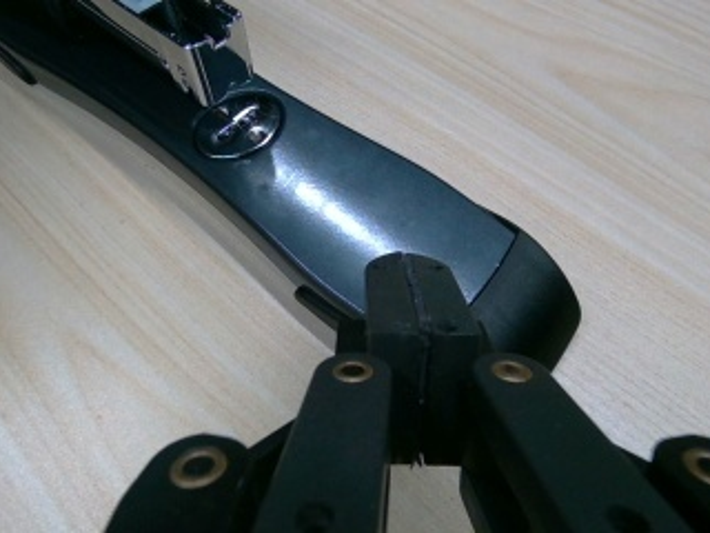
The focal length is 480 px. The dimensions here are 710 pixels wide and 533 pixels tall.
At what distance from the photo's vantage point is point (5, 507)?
0.354 feet

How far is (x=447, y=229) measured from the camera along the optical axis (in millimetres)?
124

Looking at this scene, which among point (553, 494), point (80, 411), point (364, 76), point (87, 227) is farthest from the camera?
point (364, 76)

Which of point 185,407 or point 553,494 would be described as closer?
point 553,494

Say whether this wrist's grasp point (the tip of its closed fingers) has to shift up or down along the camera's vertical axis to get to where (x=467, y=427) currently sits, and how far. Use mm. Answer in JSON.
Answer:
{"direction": "down", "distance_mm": 18}

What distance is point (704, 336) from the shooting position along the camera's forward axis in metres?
0.126

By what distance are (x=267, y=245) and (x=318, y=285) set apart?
1.9 cm

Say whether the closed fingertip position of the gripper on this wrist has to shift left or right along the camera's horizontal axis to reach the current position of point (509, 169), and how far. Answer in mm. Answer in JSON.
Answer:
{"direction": "right", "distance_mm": 39}

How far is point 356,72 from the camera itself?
0.174m

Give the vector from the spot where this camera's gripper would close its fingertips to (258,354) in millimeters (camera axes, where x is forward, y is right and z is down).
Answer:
(12, -35, 16)

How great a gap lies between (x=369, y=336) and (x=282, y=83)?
0.126 meters

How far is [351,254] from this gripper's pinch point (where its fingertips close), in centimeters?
1.7

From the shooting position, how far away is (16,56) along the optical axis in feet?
0.531

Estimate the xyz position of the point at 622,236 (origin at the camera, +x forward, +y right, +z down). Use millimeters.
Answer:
(141, 79, -9)

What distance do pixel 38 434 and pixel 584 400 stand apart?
0.132 metres

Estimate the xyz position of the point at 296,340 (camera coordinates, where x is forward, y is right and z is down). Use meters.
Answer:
(0.126, -0.015, 0.019)

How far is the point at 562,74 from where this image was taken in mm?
175

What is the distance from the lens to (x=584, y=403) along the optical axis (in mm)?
118

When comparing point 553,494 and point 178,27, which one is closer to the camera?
point 553,494

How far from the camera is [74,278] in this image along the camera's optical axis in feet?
0.442

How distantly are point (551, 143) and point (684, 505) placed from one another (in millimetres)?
129

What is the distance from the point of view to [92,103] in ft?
0.509

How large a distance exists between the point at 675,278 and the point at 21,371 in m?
0.177

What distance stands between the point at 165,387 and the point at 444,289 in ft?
0.250

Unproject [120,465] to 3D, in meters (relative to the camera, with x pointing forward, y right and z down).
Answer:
(0.112, -0.054, 0.046)

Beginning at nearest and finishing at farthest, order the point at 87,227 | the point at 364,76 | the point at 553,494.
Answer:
the point at 553,494, the point at 87,227, the point at 364,76

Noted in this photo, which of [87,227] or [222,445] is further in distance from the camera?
[87,227]
